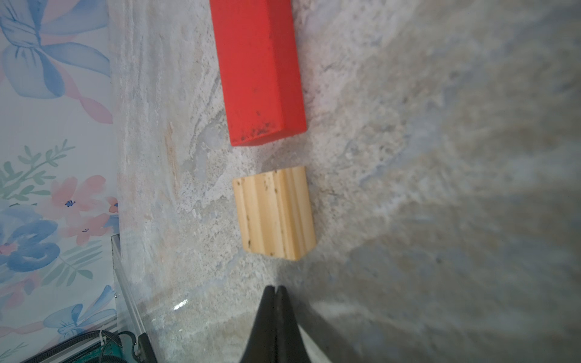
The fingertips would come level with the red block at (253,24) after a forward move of 2cm.
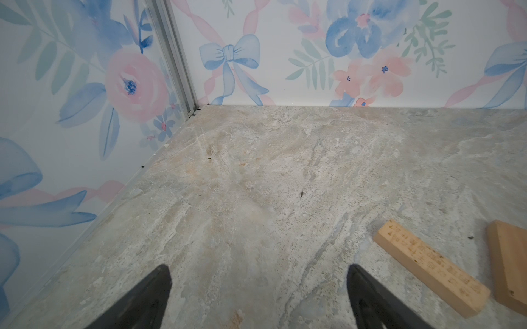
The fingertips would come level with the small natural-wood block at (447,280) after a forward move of 3cm.
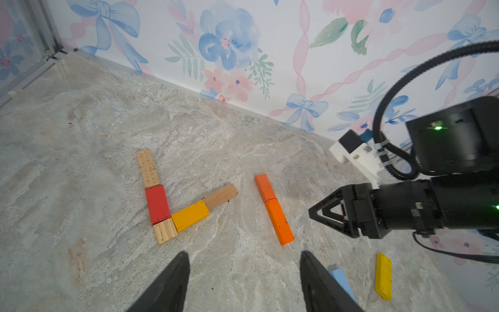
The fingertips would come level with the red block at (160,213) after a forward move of 16cm.
